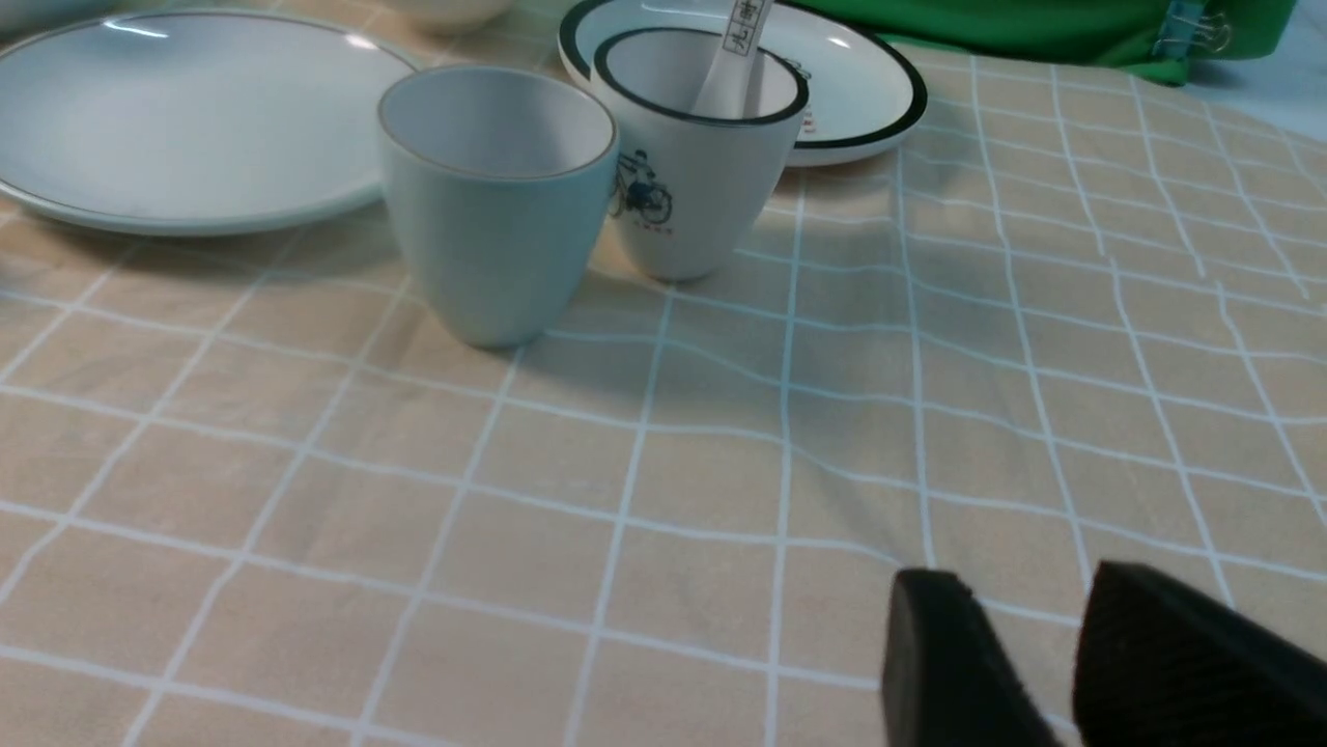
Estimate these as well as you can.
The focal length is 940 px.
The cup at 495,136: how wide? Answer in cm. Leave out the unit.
6.7

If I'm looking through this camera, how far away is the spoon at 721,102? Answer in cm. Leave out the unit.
36.5

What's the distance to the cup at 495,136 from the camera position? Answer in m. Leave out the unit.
0.324

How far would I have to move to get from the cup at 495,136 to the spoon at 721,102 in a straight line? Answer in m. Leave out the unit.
0.093

